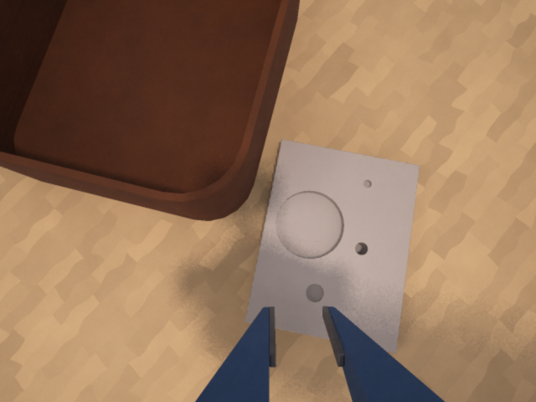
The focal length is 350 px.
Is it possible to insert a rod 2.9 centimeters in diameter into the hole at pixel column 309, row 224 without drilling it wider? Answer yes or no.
yes

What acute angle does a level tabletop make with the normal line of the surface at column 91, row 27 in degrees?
about 90 deg

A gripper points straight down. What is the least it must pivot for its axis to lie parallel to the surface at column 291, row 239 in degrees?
about 90 deg

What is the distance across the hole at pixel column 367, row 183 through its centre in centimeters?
about 0.6 centimeters

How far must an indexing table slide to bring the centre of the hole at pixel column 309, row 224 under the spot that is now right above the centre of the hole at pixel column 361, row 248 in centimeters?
about 4.0 centimeters

